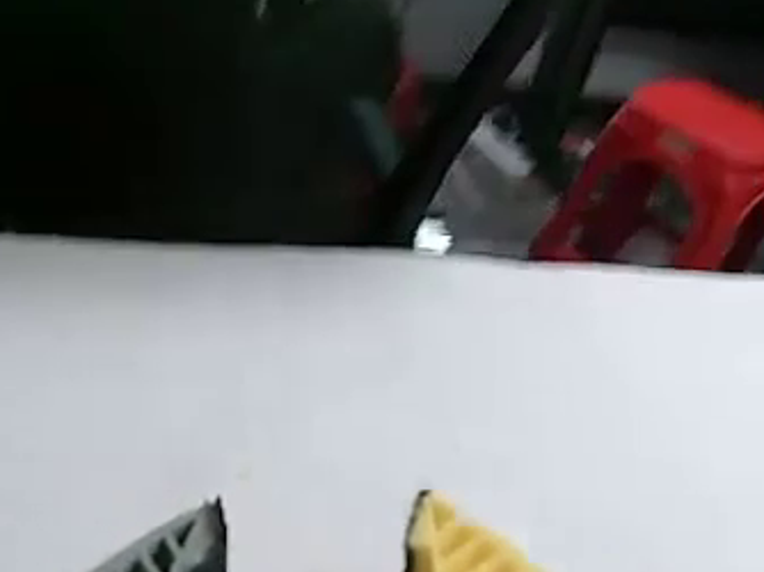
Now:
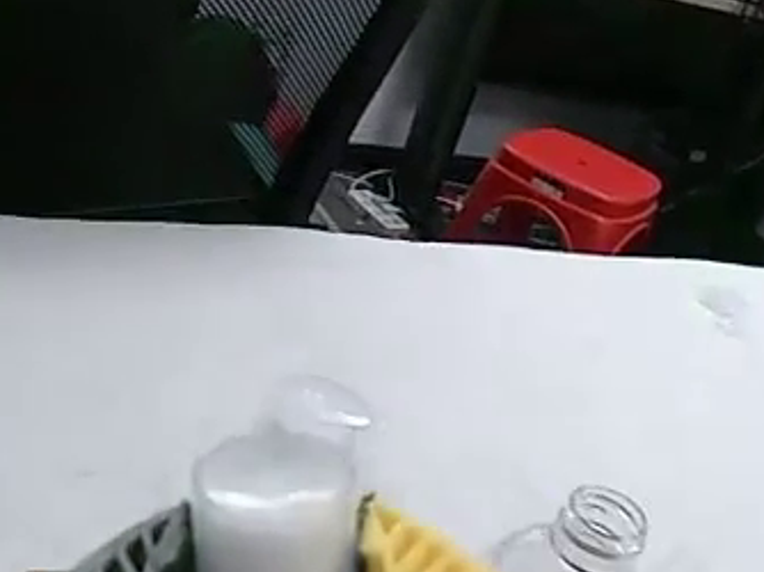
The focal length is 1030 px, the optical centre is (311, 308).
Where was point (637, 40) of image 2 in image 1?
out of view
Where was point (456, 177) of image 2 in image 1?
[582, 118]
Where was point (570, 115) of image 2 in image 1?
[706, 60]
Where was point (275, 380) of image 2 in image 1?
[384, 424]
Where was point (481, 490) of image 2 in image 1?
[577, 546]
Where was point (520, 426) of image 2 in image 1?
[621, 475]
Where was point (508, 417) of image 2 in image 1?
[610, 465]
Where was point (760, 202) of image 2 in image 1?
out of view
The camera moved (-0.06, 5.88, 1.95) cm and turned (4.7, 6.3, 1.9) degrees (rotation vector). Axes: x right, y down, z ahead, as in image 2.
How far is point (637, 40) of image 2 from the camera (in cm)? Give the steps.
In image 1: out of view, so can't triangulate
Depth ≈ 206.6 cm
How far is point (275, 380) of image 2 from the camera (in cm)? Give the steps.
In image 1: (384, 424)
Lens distortion: small
With the camera's turn undone = (384, 424) rotated by (-4.7, -6.3, -1.9) degrees = (276, 510)
Shift in y = 510 - 380 = 130 px
Pixels from centre = 510 - 308 = 202 px
Depth = (focal length · move down - pixels from centre · move ahead) / shift = (1030 · 5.88 - 202 · 1.95) / 130 = (6056.4 - 393.9) / 130 = 5662.5 / 130 = 43.6 cm
